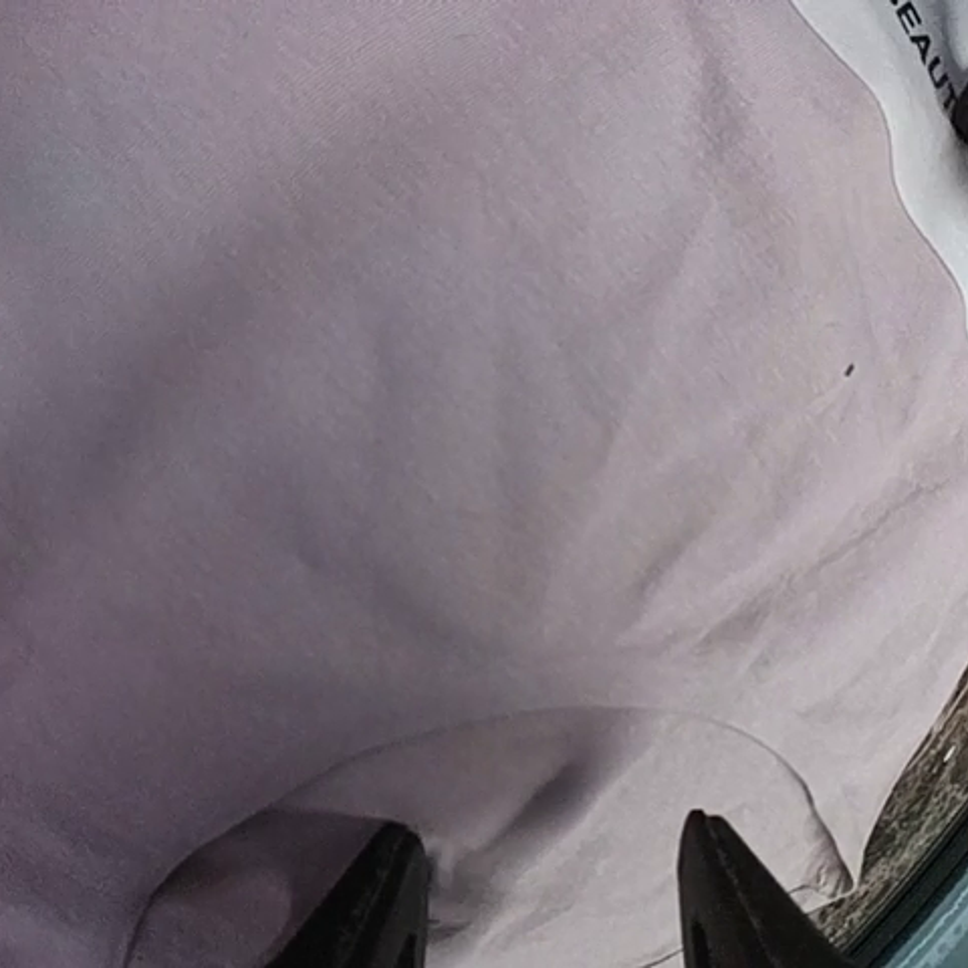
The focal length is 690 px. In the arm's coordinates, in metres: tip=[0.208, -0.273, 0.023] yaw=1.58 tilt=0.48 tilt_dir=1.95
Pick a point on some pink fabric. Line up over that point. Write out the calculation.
Pink fabric: at (458, 424)
Spot straight below the gripper: (529, 820)
Error right in the image ≈ -0.007 m
Error up in the image ≈ 0.063 m
Image right, in the arm's axes = (cos(yaw), sin(yaw)) = (cos(1.58), sin(1.58)) = (-0.009, 1.000)
Image up, in the arm's axes = (-sin(yaw), cos(yaw)) = (-1.000, -0.009)
Move = error right × image right + error up × image up = -0.007 × (-0.009, 1.000) + 0.063 × (-1.000, -0.009) = (-0.063, -0.008) m
Goal = tip + move = (0.208, -0.273) + (-0.063, -0.008) = (0.145, -0.281) m
Length of the move = √((-0.063)² + (-0.008)²) = 0.064 m
Lined up before the move (within 0.02 m)? 0.064 ≥ 0.02, so no
